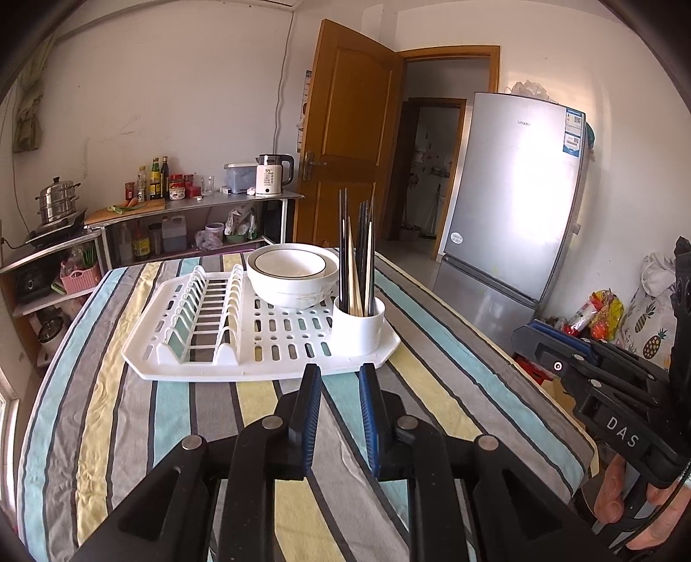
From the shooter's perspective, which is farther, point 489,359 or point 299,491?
point 489,359

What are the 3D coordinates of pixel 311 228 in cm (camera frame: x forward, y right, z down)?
(170.0, -20.5, -49.0)

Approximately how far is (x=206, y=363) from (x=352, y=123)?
1727 millimetres

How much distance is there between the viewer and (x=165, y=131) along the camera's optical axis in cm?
106.7

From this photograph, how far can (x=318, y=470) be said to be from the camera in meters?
0.21

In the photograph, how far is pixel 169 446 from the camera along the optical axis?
19.5 centimetres

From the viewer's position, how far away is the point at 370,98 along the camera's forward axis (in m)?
1.43

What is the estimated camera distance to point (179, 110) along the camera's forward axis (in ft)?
3.45

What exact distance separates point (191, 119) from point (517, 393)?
1.90 m

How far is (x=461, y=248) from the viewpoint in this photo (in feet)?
3.38

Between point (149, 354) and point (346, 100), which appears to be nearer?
point (149, 354)

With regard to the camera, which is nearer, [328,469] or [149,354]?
[328,469]

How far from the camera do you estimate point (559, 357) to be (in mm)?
113

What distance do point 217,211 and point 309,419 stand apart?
69.42 inches

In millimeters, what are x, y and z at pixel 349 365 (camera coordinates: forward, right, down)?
(325, 8, 78)

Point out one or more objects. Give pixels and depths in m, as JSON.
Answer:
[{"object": "chopsticks", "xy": [357, 255], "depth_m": 0.390}, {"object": "white plastic dish rack", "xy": [277, 333], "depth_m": 0.376}, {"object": "white cylindrical holder", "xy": [359, 326], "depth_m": 0.327}, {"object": "striped tablecloth", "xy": [130, 410], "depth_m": 0.212}]

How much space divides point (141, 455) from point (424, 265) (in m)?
2.99

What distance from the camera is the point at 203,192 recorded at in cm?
134.3
